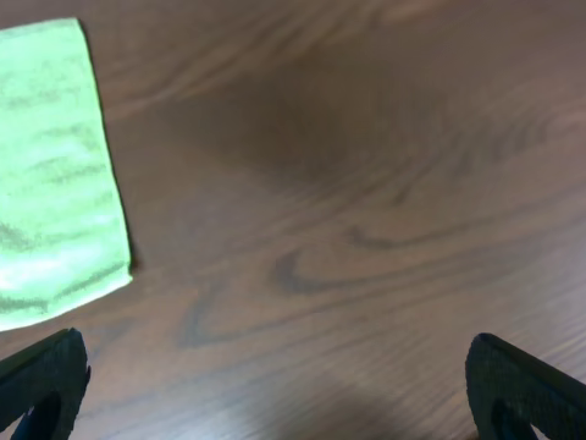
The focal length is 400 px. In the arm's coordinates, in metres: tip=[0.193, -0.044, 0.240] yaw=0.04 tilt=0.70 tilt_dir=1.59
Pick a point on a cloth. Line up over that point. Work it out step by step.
Cloth: pixel (9, 248)
Spot straight below the gripper: (267, 337)
Gap right in the image ≈ -0.225 m
Gap up in the image ≈ 0.070 m
Image right, in the arm's axes = (cos(yaw), sin(yaw)) = (cos(0.04), sin(0.04)) = (0.999, 0.040)
Image up, in the arm's axes = (-sin(yaw), cos(yaw)) = (-0.040, 0.999)
Move = gap right × image right + gap up × image up = -0.225 × (0.999, 0.040) + 0.070 × (-0.040, 0.999) = (-0.228, 0.061) m
New position = tip + move = (0.193, -0.044) + (-0.228, 0.061) = (-0.035, 0.017) m
Length of the move = √((-0.228)² + 0.061²) = 0.236 m
Lined up to begin with (within 0.02 m)? 0.236 ≥ 0.02, so no
